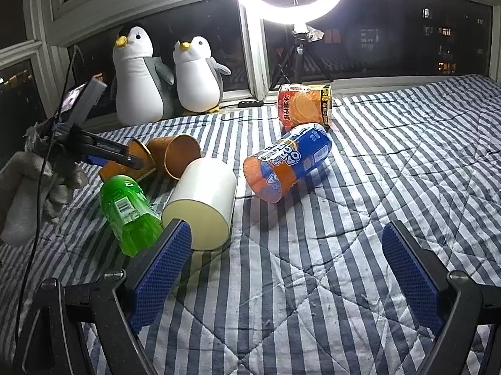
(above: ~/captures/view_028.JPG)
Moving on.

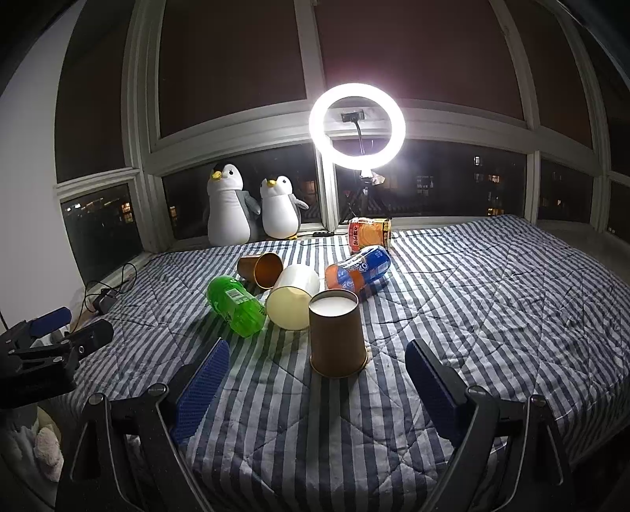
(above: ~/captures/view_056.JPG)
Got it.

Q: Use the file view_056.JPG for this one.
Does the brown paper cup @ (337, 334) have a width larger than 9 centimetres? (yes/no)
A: No
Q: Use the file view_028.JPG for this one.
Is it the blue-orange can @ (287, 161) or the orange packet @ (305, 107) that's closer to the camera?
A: blue-orange can
